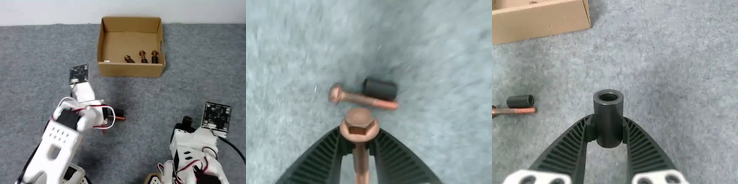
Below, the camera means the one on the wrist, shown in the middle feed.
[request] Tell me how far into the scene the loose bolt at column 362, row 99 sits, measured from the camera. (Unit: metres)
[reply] 0.210 m
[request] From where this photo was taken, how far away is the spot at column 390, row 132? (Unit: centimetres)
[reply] 22.8 cm
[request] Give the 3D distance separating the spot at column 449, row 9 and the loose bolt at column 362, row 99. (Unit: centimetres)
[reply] 14.9 cm
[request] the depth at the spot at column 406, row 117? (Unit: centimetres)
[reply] 23.3 cm
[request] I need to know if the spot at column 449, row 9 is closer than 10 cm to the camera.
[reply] No
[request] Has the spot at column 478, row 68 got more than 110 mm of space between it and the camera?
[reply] Yes
